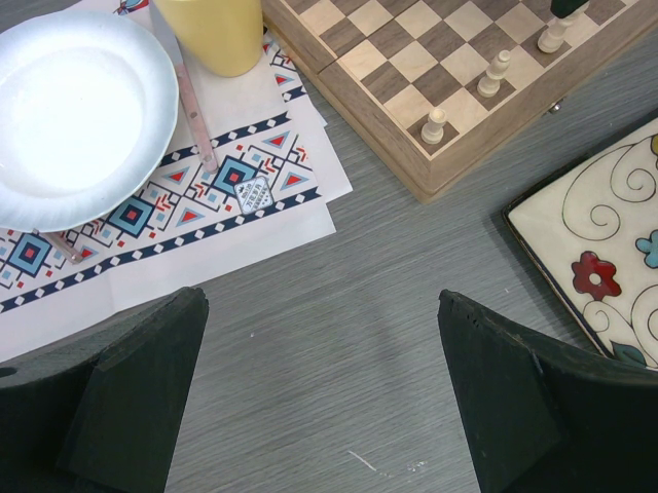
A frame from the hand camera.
Query: If this image were projected onto a see-through screen, is the pale pawn at (489, 82) on the right or left for viewers on the projector's side?
(1) right (2) left
Result: 1
Query: Which direction, right or left, would you tug the pale pawn at (489, 82) to get it nearer the middle of the image?
(1) left (2) right
Result: 1
